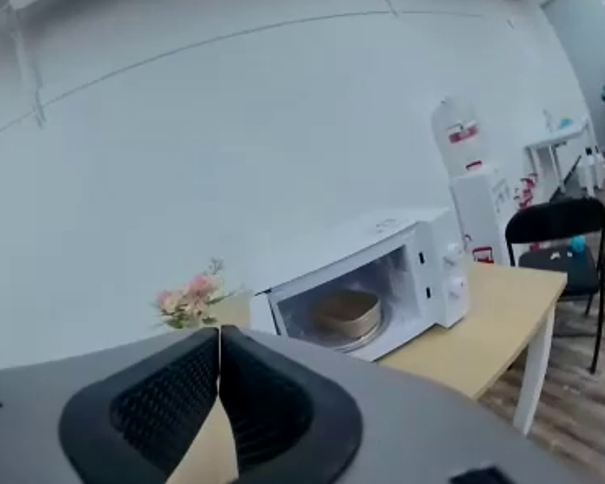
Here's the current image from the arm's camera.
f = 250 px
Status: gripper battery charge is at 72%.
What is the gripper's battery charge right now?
The gripper's battery charge is at 72%.

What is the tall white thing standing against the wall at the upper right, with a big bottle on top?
A water dispenser

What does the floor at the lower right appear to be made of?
It looks like wood or wood-effect planks.

How much distance separates the camera from the point at (260, 265), in millimetres? Format: JSON
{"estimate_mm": 594}

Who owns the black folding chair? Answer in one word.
Unknown

